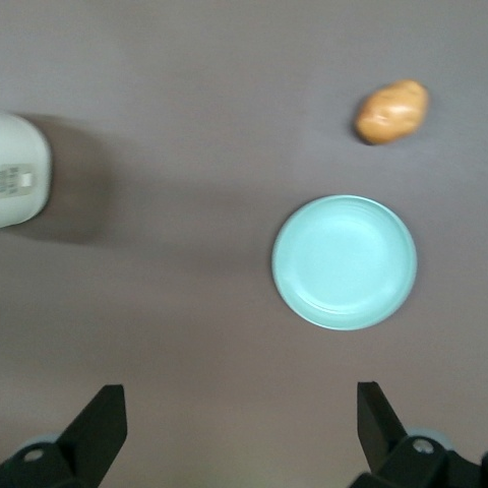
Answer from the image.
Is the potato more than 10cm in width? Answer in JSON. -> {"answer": false}
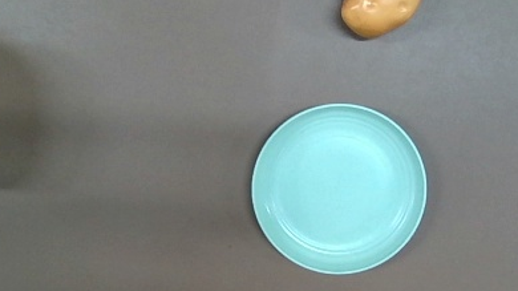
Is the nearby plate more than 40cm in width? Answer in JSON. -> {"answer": false}
